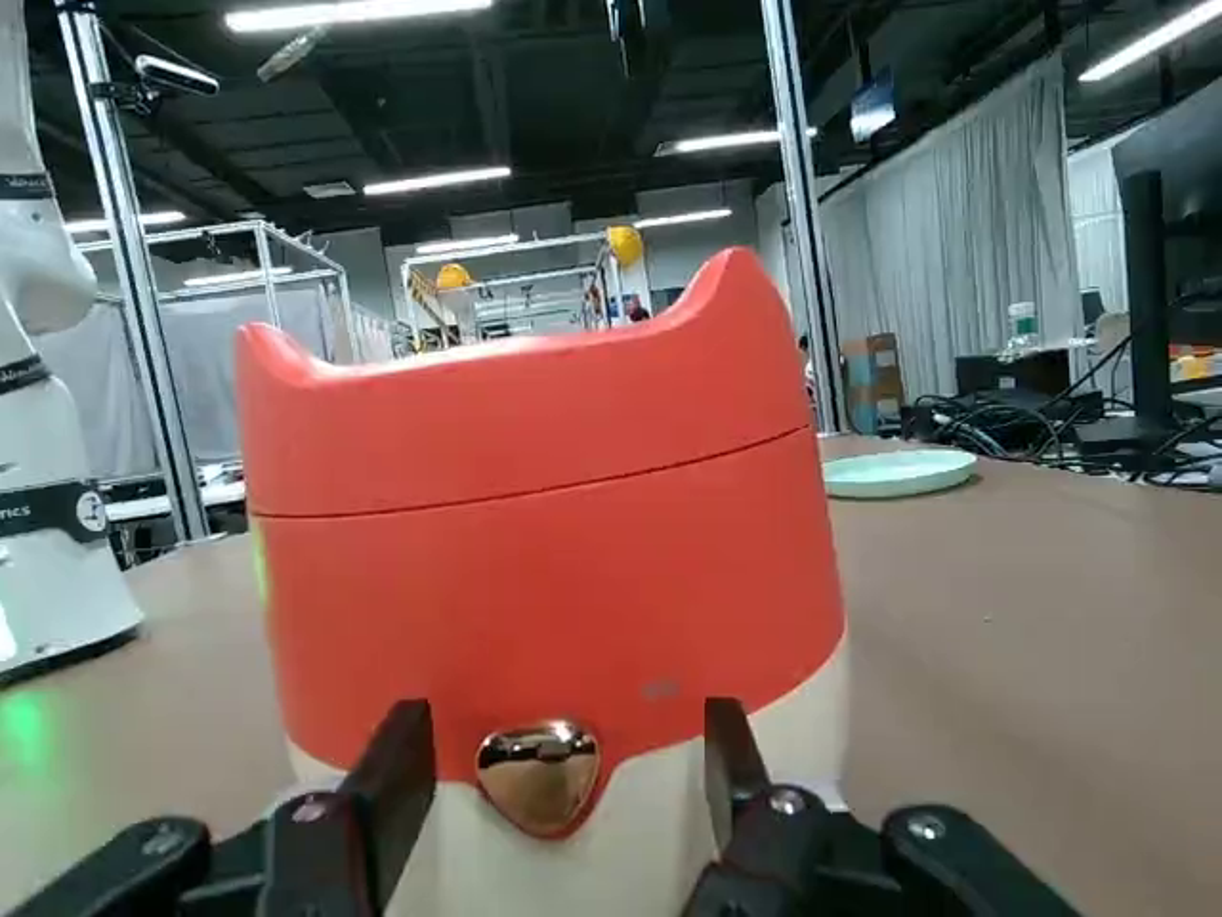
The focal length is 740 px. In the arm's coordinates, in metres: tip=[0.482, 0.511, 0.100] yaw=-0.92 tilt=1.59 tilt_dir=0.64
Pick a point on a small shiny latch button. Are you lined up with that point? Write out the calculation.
Small shiny latch button: pixel (539, 772)
Spot straight below the gripper: (572, 720)
Gap right in the image ≈ -0.008 m
Gap up in the image ≈ -0.001 m
Image right, in the arm's axes = (cos(yaw), sin(yaw)) = (cos(-0.92), sin(-0.92)) = (0.606, -0.796)
Image up, in the arm's axes = (-sin(yaw), cos(yaw)) = (0.796, 0.606)
Move = gap right · image right + gap up · image up = -0.008 · (0.606, -0.796) + (-0.001) · (0.796, 0.606) = (-0.006, 0.006) m
Goal = tip + move = (0.482, 0.511) + (-0.006, 0.006) = (0.476, 0.517) m
Distance to move = √((-0.006)² + 0.006²) = 0.008 m
Lined up (within 0.02 m)? 0.008 < 0.02, so yes
